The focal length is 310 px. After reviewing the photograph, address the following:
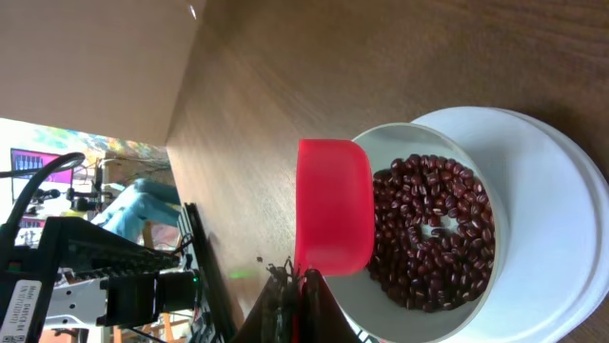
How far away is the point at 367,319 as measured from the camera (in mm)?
174

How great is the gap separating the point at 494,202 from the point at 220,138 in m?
0.525

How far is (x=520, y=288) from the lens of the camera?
16.0 centimetres

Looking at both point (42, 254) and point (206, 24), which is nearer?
point (42, 254)

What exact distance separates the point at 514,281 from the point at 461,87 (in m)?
0.144

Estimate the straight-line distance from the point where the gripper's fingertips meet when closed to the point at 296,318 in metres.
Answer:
0.020

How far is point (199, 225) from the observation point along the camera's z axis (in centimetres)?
63.6

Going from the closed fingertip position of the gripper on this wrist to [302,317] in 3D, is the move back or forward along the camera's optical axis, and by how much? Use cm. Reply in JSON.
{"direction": "back", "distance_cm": 2.0}

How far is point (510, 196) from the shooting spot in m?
0.166

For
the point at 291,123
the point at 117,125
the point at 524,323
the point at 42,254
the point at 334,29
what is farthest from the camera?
the point at 117,125

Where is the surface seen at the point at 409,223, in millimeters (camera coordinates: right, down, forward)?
(72, 35, 205)

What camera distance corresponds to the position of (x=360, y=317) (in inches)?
6.91

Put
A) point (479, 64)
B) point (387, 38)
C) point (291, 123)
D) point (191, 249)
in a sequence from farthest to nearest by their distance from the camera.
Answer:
point (191, 249)
point (291, 123)
point (387, 38)
point (479, 64)

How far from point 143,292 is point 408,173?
1.382 ft

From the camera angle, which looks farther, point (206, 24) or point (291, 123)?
point (206, 24)

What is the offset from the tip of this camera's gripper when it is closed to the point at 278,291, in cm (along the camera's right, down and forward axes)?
(-0.6, -0.5, -1.9)

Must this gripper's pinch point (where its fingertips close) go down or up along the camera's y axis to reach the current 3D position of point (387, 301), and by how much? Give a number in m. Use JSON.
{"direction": "down", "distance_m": 0.047}

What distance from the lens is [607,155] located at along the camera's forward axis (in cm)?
16.7

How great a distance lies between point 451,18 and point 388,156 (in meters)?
0.135

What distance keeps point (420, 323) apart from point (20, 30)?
36.84 inches

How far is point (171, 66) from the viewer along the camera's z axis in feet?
2.776

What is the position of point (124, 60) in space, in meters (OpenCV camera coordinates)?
(-0.458, -0.284, 0.790)

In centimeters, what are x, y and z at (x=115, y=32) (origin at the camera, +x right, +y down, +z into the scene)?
(-45.5, -33.6, 74.7)

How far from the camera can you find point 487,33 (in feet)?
0.739

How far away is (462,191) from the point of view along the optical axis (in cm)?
18.2

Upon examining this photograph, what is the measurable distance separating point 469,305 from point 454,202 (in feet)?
0.187
